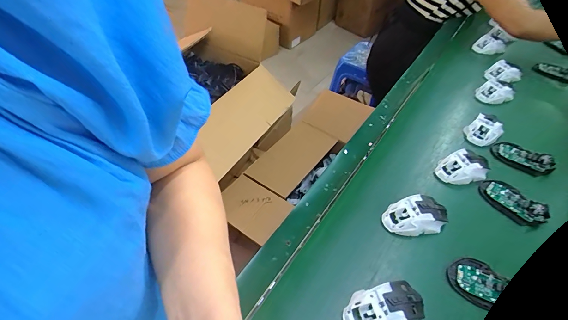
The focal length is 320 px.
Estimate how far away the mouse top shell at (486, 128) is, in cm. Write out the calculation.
Edge pixels: (468, 142), (495, 117)
Physical size ≈ 8.2 cm
Size in the image = √((495 − 468)² + (142 − 117)²) = 37 px
Distance from the camera = focal length × physical size ÷ size in the image = 320 × 8.2 ÷ 37 = 70.9 cm
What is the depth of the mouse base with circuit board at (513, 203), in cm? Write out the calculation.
Edge pixels: (478, 185), (547, 221)
Physical size ≈ 14.5 cm
Size in the image = √((547 − 478)² + (221 − 185)²) = 78 px
Distance from the camera = focal length × physical size ÷ size in the image = 320 × 14.5 ÷ 78 = 59.5 cm
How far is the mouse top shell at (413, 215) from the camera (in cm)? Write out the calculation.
Edge pixels: (380, 219), (446, 211)
Physical size ≈ 11.7 cm
Size in the image = √((446 − 380)² + (219 − 211)²) = 66 px
Distance from the camera = focal length × physical size ÷ size in the image = 320 × 11.7 ÷ 66 = 56.7 cm
